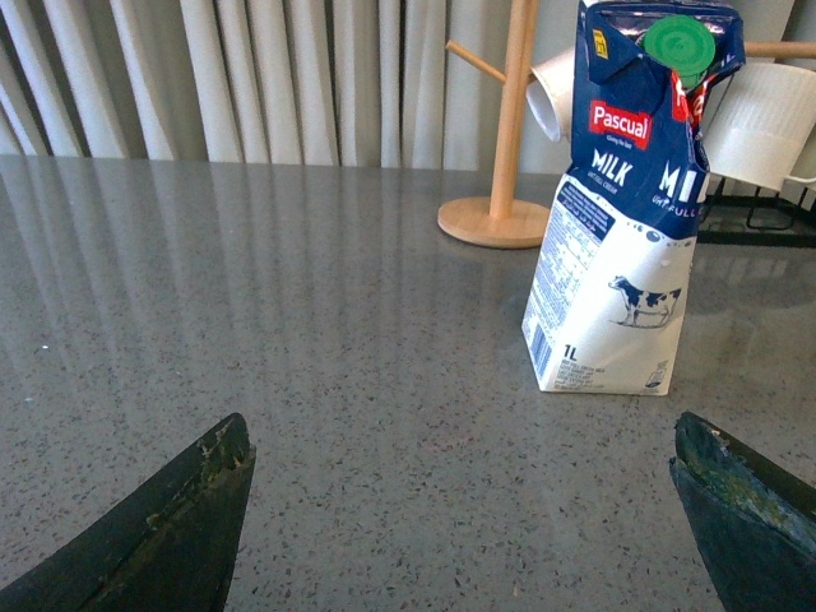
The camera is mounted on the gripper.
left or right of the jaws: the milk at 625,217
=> right
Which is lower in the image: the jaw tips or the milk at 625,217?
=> the jaw tips
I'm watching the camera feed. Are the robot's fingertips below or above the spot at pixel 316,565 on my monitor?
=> above
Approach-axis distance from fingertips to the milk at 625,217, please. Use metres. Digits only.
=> 0.151
